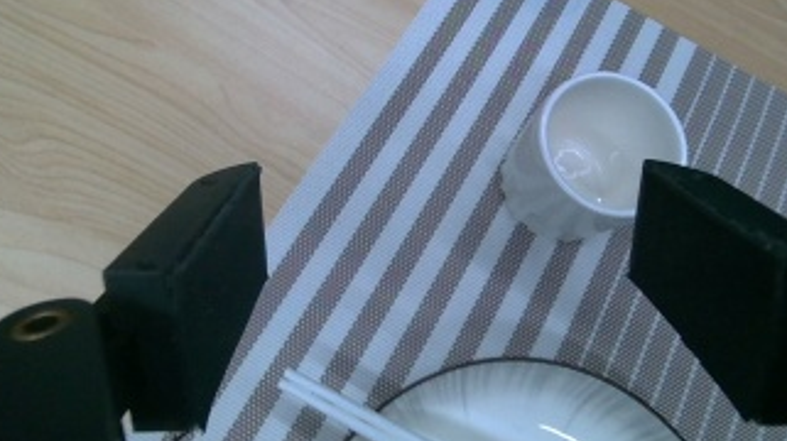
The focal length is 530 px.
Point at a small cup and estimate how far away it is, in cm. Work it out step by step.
Location: (604, 126)
Edges: (525, 225), (652, 92)
Apparent size = √((652 − 525)² + (225 − 92)²) = 184 px
True size ≈ 8.3 cm
Distance = focal length × true size / apparent size = 530 × 8.3 / 184 = 23.9 cm
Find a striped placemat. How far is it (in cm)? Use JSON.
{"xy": [418, 287], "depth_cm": 25.9}
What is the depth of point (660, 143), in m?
0.230
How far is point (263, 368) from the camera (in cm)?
24.2
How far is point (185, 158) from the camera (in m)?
0.269
